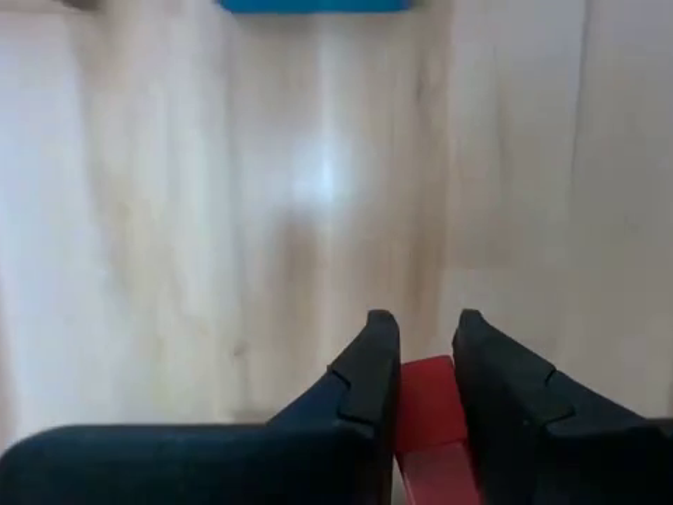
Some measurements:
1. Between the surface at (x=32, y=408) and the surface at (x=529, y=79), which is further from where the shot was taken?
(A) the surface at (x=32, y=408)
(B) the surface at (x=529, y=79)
(A)
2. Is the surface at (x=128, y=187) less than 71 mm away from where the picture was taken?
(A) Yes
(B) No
(B)
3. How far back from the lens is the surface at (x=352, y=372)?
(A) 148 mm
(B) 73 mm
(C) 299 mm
(B)
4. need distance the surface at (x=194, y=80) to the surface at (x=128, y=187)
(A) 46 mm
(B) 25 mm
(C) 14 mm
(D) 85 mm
(A)
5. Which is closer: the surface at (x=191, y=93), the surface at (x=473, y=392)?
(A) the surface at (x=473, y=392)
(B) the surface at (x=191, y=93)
(A)
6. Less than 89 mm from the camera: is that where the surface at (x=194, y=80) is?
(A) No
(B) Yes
(A)
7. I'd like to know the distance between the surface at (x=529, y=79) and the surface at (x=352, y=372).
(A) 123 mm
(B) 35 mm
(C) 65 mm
(A)
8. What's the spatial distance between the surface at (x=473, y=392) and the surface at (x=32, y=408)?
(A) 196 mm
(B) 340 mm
(A)
